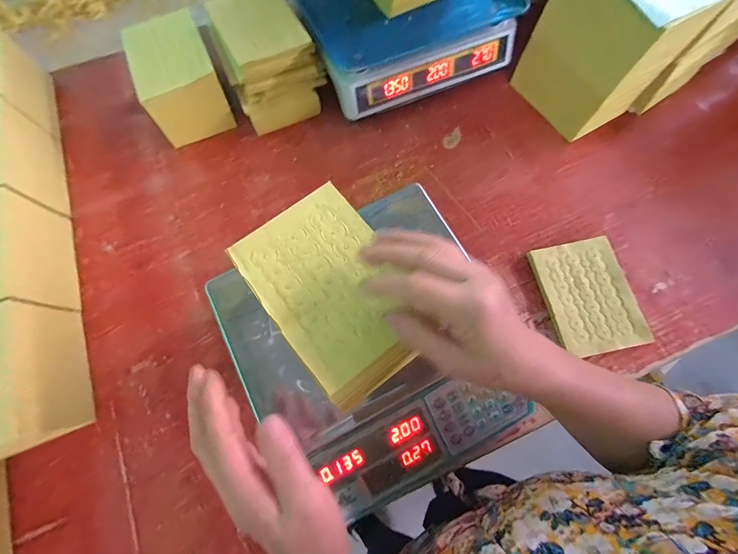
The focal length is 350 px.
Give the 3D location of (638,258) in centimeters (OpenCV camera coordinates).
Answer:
(40.1, -2.7, 52.6)

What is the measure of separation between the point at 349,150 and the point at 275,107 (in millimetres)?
136

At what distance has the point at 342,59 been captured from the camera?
53.4cm

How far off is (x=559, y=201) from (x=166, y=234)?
61.4 cm

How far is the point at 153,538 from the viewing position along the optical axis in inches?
16.65

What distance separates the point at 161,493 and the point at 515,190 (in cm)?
64.9

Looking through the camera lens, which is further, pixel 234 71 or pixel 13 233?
pixel 234 71

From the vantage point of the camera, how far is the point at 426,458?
408 millimetres

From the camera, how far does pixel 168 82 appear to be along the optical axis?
51.7 cm

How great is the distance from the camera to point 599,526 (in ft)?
0.775

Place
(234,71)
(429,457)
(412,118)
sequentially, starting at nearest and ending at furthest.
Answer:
1. (429,457)
2. (234,71)
3. (412,118)

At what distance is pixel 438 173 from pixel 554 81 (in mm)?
221

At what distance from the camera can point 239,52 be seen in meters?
0.533

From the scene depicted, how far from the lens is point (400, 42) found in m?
0.559

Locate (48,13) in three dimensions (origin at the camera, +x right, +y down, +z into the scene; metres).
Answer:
(-1.689, -1.389, 1.860)

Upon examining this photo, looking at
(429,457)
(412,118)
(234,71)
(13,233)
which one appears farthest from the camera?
(412,118)

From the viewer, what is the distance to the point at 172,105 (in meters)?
0.530

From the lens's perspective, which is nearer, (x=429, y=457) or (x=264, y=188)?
(x=429, y=457)

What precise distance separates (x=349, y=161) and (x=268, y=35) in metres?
0.220

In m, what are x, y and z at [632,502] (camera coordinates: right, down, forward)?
(0.184, 0.157, 0.246)

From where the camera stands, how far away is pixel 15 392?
38.2cm

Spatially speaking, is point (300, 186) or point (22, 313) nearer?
point (22, 313)

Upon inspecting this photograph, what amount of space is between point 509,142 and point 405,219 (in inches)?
11.74
